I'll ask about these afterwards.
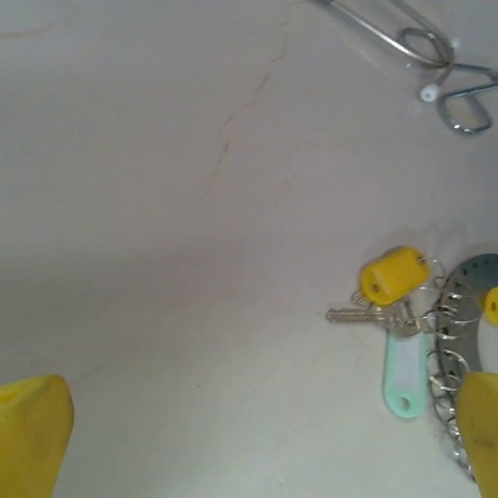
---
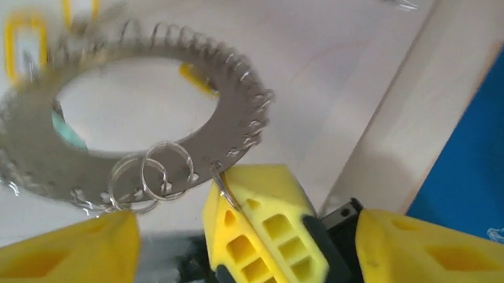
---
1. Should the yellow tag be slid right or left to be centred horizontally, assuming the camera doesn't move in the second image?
Right.
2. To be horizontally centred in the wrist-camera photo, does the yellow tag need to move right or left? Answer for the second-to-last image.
Left.
